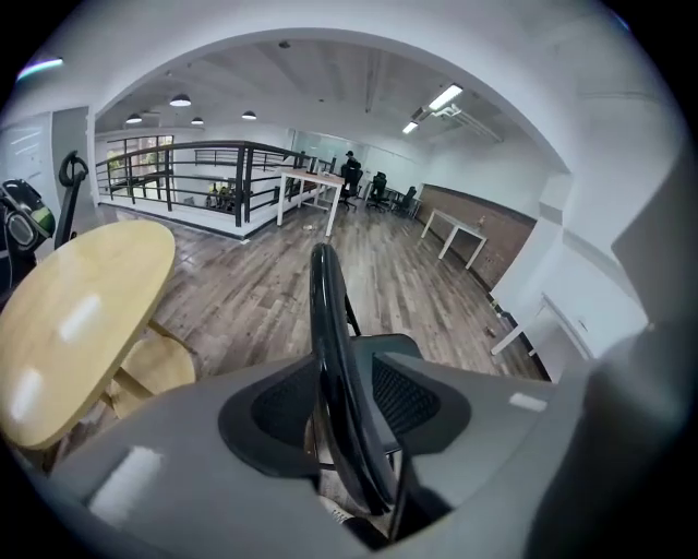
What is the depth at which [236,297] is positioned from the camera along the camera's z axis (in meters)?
1.036

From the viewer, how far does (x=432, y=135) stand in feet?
14.415

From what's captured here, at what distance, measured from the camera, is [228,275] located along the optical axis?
3.849 ft

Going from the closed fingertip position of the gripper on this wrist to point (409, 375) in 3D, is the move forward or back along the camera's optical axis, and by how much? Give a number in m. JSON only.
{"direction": "back", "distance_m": 0.042}

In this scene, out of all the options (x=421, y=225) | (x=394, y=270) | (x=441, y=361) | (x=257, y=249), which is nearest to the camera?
(x=441, y=361)

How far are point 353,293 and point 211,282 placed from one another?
117.4cm

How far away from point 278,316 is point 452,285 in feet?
7.422

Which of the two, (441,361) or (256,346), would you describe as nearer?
(256,346)

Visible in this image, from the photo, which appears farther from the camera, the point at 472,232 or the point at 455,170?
the point at 455,170

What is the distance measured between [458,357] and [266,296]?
62.49 inches

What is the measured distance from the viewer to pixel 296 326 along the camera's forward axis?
100.2 centimetres

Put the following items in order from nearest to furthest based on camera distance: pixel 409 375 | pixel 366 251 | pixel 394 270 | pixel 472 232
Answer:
pixel 409 375 < pixel 394 270 < pixel 366 251 < pixel 472 232

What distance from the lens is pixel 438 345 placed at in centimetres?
116.8

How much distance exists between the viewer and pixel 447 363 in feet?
3.412

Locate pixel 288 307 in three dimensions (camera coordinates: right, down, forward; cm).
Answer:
(-39.2, 22.5, 111.2)

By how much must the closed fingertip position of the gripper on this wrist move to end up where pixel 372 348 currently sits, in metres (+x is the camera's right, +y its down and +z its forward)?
(0.095, 0.214, 0.453)

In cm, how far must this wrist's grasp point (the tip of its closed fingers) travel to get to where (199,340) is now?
107.4

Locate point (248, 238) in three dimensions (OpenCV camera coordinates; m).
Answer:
(-1.083, -0.416, 1.679)

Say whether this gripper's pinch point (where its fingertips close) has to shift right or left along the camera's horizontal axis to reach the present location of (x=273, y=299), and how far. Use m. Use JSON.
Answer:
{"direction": "left", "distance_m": 0.520}

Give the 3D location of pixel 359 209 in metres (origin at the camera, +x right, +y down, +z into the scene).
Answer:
(0.425, -1.857, 4.390)

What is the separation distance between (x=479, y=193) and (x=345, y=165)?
3.079 metres

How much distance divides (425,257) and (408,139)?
4957 millimetres

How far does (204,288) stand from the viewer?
996mm

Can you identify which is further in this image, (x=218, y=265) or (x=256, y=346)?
(x=218, y=265)

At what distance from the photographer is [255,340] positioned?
0.849 meters

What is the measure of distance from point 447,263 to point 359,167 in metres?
2.837

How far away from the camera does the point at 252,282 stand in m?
1.199
